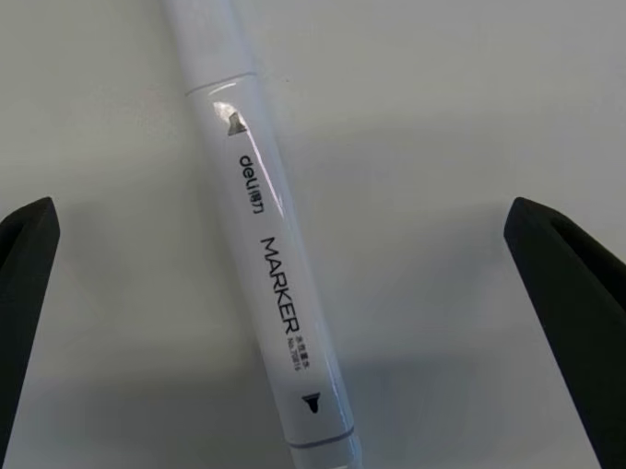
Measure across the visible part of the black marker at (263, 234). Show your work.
Actual size ≈ 1.6 cm
Edge pixels: (229, 244), (300, 224)
Apparent size = √((300 − 229)² + (244 − 224)²) = 74 px
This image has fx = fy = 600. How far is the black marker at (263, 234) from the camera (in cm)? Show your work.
Depth = focal length × actual size / apparent size = 600 × 1.6 / 74 = 13.0 cm
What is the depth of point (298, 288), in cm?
12.6
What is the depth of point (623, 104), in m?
0.13
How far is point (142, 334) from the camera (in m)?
0.14
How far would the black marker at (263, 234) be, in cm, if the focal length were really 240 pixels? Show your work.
Depth = focal length × actual size / apparent size = 240 × 1.6 / 74 = 5.2 cm
